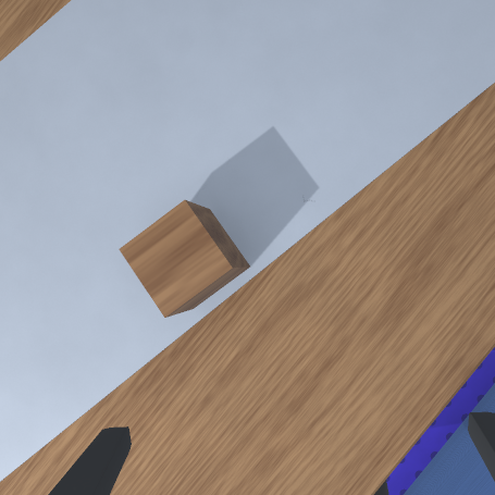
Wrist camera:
Would lining up on the cube mean heading right? Reply YES or NO.

NO

What left-right shift would put the TCP in line with the point at (163, 135) (centimeters)?

Left by 8.2 cm

What's the approach distance from the fingertips to the cube (centimeters)?

12.3 cm

I'd like to know the vertical offset, gripper frame, from my fingers' line to the cube. Use centimeters.

Up by 0.7 cm

